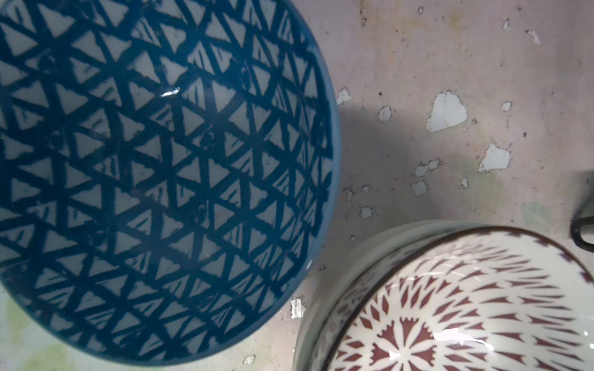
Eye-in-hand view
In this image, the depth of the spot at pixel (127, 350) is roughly 87 mm.
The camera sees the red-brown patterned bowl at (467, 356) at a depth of 121 mm.
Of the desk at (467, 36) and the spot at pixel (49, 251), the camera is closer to the spot at pixel (49, 251).
